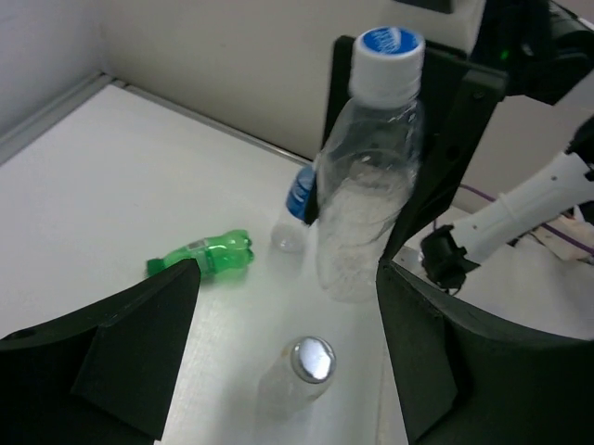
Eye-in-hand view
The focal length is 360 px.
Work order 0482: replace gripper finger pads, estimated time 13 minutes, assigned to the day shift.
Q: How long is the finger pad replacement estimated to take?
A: 13 minutes
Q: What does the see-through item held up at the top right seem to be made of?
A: Clear plastic
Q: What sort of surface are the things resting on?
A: A flat white tabletop
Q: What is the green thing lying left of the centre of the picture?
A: A plastic bottle
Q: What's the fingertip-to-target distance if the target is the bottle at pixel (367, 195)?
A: The Euclidean distance from the gripper fingertips to the bottle at pixel (367, 195) is 6.9 cm.
